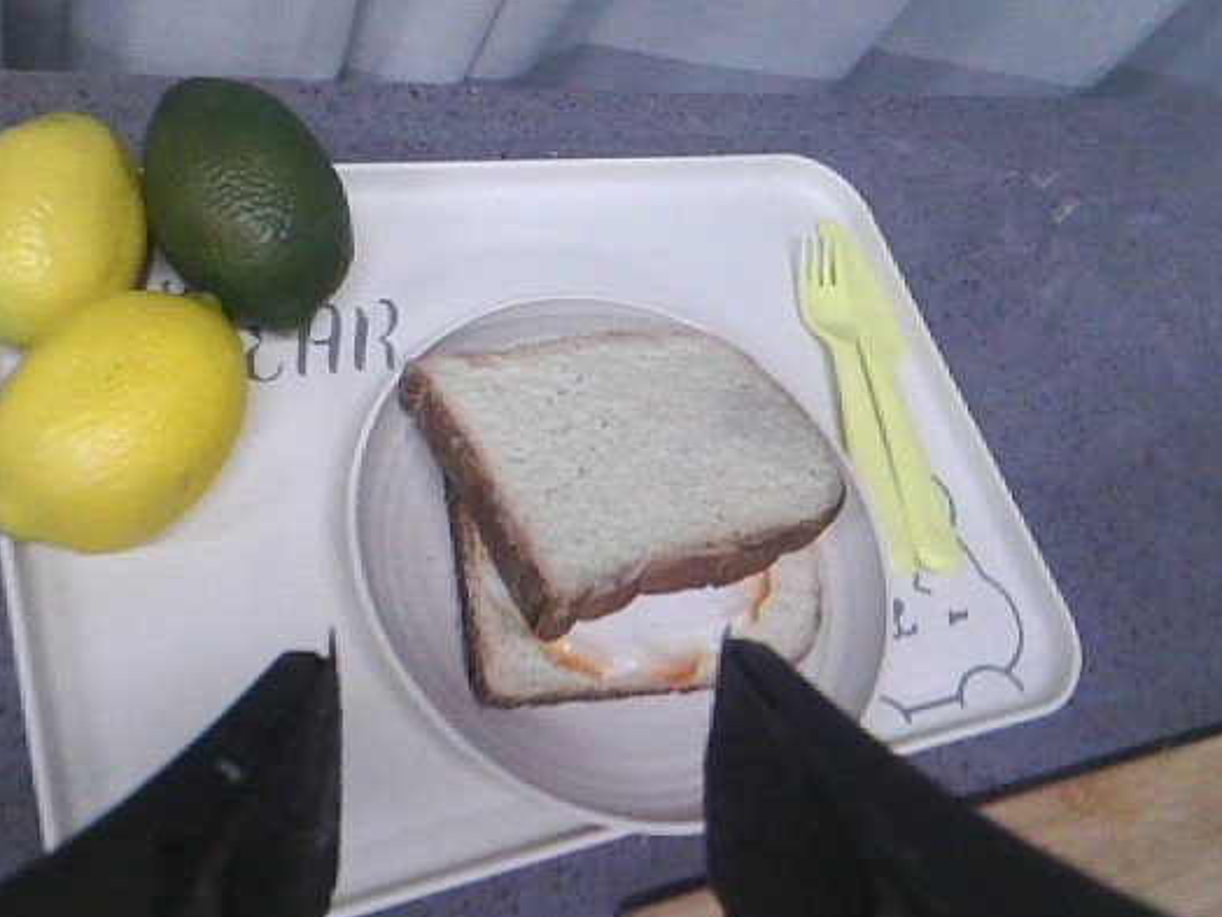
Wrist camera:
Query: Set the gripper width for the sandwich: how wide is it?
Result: 0.135 m
